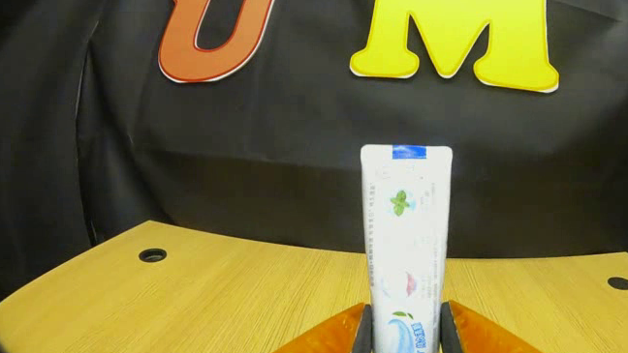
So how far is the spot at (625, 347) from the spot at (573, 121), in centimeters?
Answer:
39.9 cm
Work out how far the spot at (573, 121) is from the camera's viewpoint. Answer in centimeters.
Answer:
35.2 cm
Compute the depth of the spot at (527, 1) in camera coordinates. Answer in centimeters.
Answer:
34.6 cm
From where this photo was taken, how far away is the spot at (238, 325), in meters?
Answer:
0.319 m
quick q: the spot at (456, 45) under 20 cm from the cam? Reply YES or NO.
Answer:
NO
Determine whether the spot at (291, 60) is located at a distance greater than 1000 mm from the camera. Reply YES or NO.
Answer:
NO
